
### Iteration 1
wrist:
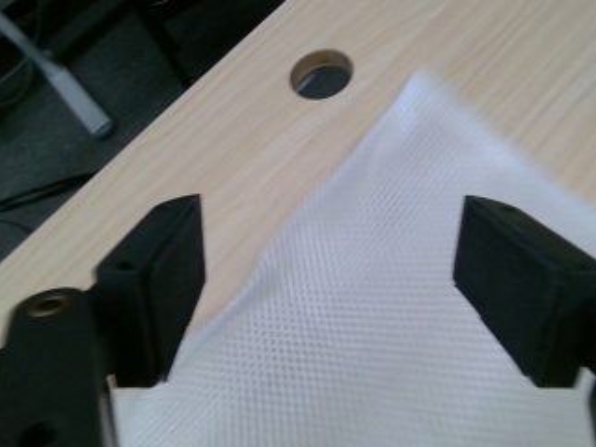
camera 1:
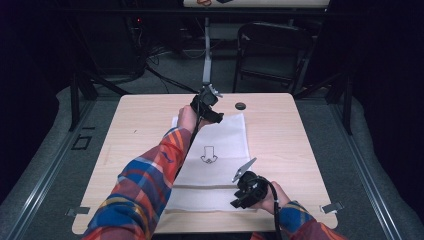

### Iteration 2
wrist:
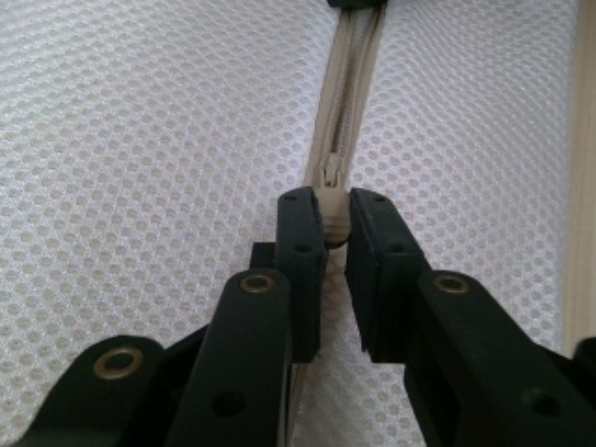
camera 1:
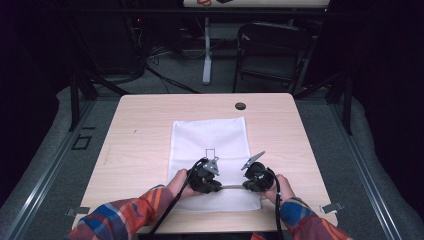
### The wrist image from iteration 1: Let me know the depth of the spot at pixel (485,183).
Maybe 0.244 meters.

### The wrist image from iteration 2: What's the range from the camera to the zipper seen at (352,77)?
Maybe 0.138 meters.

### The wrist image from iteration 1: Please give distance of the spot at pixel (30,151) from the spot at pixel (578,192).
About 1.443 meters.

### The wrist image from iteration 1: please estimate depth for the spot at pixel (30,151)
1.258 meters from the camera.

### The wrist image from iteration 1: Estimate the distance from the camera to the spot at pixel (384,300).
That's 0.231 meters.

